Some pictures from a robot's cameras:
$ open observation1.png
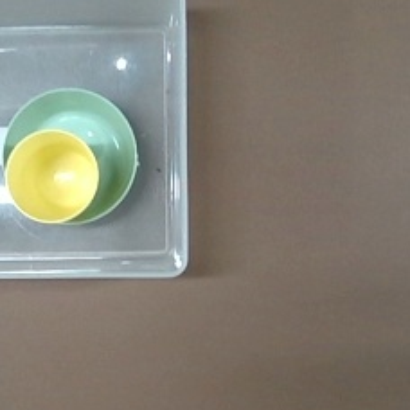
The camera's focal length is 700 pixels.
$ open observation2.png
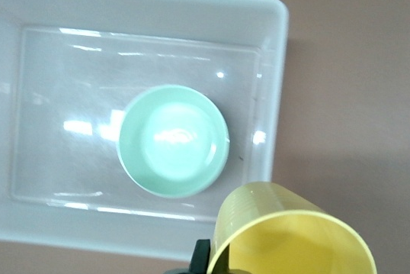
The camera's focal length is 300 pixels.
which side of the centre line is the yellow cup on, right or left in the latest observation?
right
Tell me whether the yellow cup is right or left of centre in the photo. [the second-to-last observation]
left
